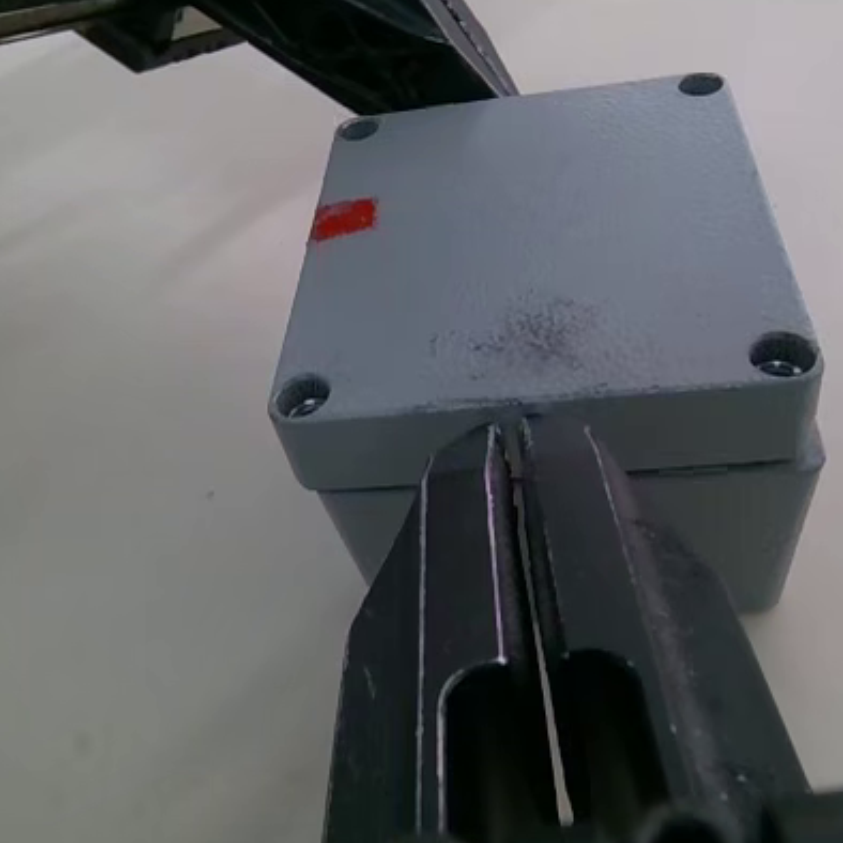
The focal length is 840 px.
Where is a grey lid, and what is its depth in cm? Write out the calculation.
Location: (550, 279)
Opposite edges: (296, 294), (790, 269)
Apparent size = sqrt((790 - 296)**2 + (294 - 269)**2) = 495 px
Physical size ~ 6.5 cm
Depth = focal length * physical size / apparent size = 840 * 6.5 / 495 = 11.0 cm
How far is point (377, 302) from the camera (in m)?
0.115
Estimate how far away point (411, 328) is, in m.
0.110
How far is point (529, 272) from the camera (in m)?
0.114
